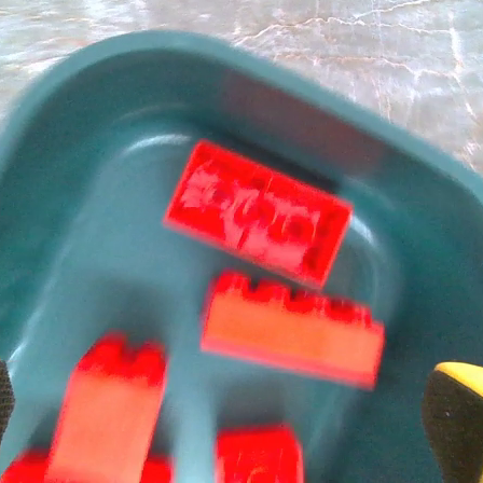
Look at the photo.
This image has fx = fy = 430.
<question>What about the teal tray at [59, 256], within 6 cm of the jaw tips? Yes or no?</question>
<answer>no</answer>
